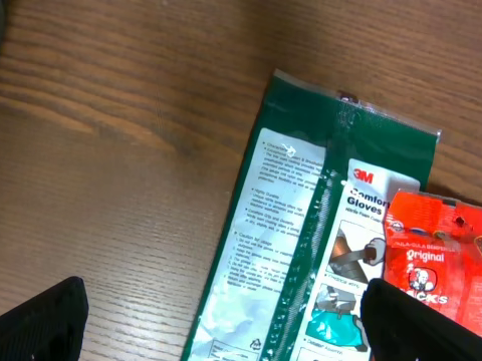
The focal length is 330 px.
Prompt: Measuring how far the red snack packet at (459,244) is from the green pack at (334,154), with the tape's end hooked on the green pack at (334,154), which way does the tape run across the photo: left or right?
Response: Right

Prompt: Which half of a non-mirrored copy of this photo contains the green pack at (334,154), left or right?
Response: Right

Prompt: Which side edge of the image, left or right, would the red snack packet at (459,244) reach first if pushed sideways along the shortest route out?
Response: Right

